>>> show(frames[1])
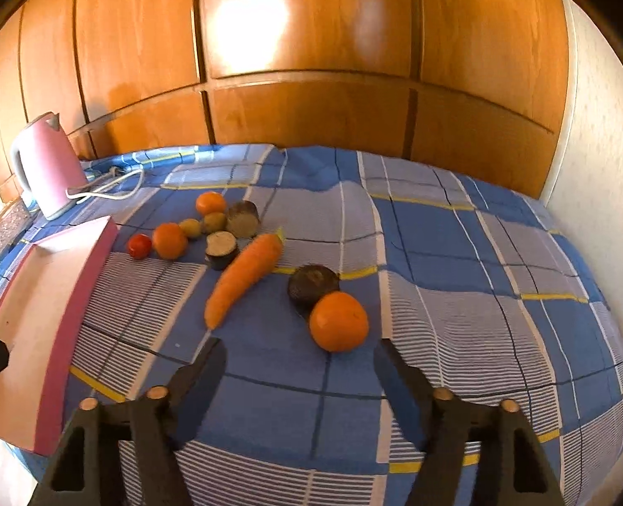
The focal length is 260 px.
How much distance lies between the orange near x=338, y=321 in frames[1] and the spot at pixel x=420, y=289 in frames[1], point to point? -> Close to 9.9 cm.
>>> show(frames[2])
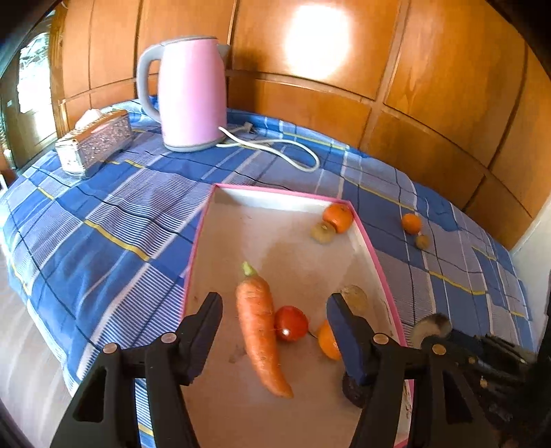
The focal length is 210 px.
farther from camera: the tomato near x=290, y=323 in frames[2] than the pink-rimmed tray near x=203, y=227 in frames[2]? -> No
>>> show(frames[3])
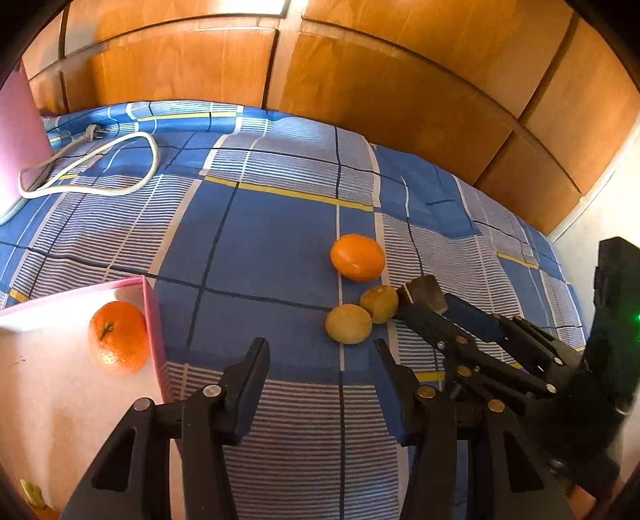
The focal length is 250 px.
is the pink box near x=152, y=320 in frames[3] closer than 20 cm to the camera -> Yes
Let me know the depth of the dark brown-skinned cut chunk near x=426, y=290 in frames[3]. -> The depth is 16.3 cm.
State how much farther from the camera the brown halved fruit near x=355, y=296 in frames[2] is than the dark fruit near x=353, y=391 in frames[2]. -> My estimate is 5.6 cm.
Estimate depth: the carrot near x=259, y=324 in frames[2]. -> I'd say 14.9 cm.
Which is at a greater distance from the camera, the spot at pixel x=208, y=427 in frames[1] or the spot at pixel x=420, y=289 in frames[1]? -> That would be the spot at pixel x=420, y=289 in frames[1].
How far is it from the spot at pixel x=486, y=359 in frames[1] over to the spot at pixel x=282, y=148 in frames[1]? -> It's about 46.9 cm.
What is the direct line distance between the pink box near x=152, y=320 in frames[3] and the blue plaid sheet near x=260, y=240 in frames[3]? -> The distance is about 10.0 cm.
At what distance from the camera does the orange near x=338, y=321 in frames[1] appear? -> Roughly 15.7 cm.
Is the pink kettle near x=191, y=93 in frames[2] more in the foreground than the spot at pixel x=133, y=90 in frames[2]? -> Yes
